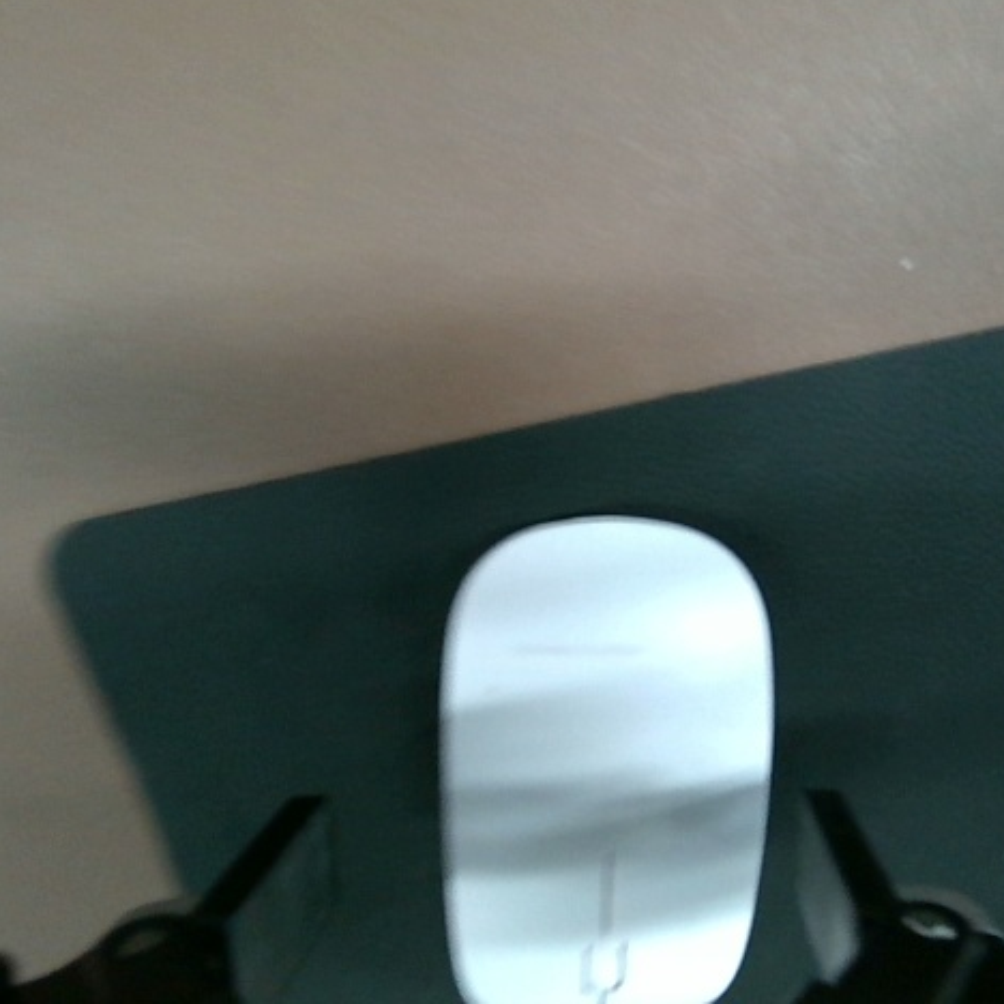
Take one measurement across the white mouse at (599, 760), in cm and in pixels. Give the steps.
Real size ≈ 6.0 cm
Edges: (440, 760), (771, 760)
Size in the image = 771 - 440 = 331 px
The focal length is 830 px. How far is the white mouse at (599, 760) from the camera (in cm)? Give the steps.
Distance = focal length × real size / size in the image = 830 × 6.0 / 331 = 15.0 cm
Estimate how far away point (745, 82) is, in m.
0.137
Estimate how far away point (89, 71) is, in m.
0.129
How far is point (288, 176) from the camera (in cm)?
13.5
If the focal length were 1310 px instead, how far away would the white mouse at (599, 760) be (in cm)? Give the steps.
Distance = focal length × real size / size in the image = 1310 × 6.0 / 331 = 23.7 cm
